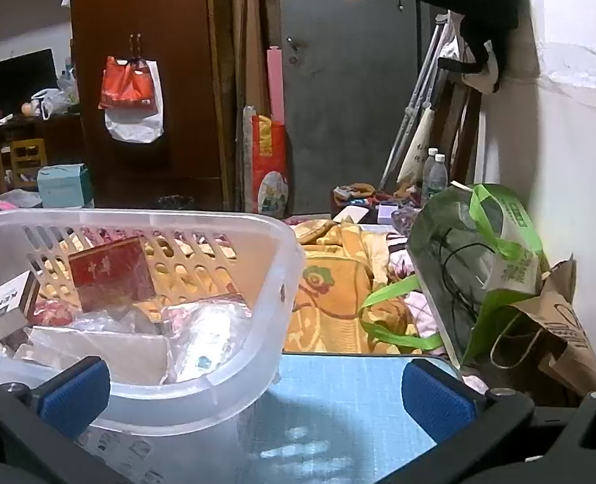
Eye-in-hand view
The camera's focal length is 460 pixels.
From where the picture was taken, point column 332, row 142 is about 2649 millimeters away.
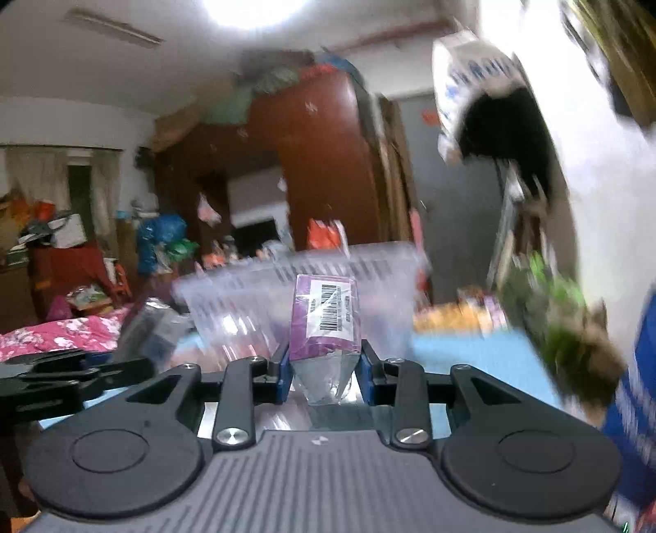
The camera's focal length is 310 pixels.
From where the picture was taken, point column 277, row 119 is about 2646 millimeters away.
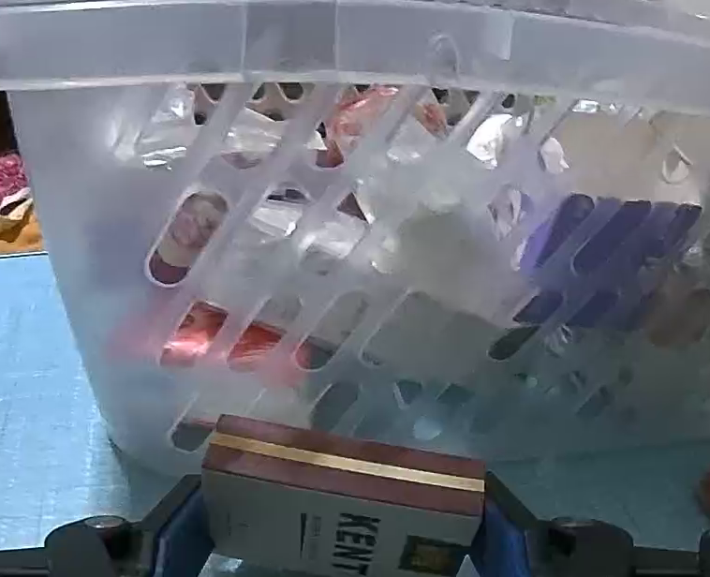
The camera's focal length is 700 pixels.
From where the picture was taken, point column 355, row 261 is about 156 millimeters away.
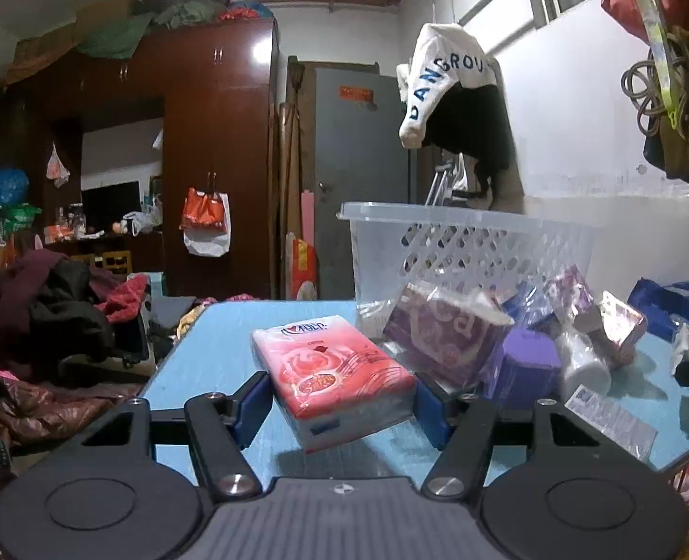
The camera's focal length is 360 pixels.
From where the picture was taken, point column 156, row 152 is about 2667 millimeters away.
